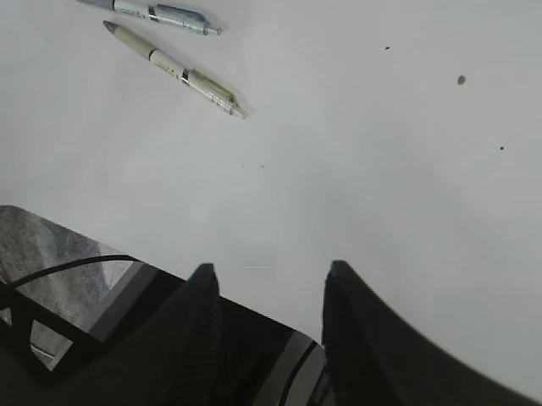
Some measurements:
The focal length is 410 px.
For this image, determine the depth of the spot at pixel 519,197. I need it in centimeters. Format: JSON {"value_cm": 30.6}
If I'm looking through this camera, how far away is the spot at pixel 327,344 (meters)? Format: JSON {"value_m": 0.114}
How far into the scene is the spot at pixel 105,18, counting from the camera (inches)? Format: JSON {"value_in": 14.4}
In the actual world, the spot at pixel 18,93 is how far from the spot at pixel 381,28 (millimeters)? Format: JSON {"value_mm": 335}
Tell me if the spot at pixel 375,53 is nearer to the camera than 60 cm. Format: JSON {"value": true}
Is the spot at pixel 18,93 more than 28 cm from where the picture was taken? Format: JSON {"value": true}
